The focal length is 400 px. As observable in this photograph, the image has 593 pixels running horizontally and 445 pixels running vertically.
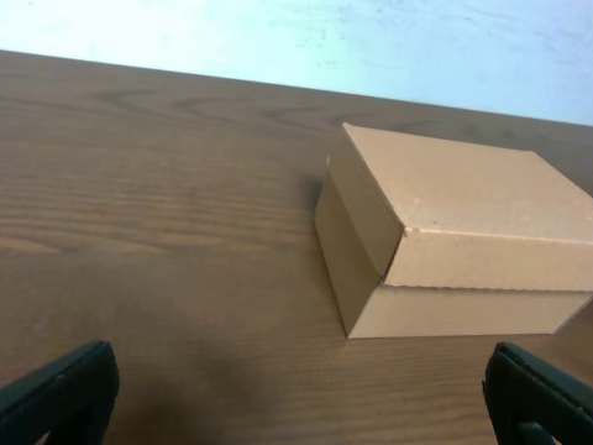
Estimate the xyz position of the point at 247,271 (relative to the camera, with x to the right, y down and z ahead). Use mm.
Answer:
(-38, 38, 315)

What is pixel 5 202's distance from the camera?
0.314 metres

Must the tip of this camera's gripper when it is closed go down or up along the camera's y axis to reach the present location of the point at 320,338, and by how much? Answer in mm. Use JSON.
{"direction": "down", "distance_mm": 48}

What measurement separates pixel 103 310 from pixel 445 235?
0.718 feet

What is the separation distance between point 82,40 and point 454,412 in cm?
58.5

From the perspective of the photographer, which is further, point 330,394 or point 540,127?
point 540,127

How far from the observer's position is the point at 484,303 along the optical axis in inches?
11.27

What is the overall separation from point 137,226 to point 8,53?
0.363 metres

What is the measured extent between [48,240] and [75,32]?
0.350 m

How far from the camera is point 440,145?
1.068ft

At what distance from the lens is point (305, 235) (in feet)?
1.192

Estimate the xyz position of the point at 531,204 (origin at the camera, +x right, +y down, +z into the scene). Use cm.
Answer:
(16.3, -1.2, 27.6)

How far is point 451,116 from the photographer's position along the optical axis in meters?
0.680

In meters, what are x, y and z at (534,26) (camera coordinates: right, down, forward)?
(0.394, -0.325, 0.658)

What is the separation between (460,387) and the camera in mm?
276

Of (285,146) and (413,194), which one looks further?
(285,146)

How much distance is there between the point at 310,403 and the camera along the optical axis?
244mm

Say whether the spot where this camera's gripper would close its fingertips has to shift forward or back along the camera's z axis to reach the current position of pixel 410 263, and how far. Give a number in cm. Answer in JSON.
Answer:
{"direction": "forward", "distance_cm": 13.5}

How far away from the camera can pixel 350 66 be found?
2.057 ft

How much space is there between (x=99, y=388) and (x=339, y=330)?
0.722ft

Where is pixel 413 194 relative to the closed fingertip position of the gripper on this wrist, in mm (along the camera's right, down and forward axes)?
(73, -51, 154)

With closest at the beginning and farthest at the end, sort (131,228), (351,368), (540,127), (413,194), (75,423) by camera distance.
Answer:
(75,423)
(413,194)
(351,368)
(131,228)
(540,127)

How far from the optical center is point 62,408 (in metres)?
0.075

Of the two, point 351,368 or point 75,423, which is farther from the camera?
point 351,368

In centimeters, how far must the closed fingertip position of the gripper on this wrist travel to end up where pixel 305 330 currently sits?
19.5

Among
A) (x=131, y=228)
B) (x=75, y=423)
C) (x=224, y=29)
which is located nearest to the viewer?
(x=75, y=423)

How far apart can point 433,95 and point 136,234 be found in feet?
1.885
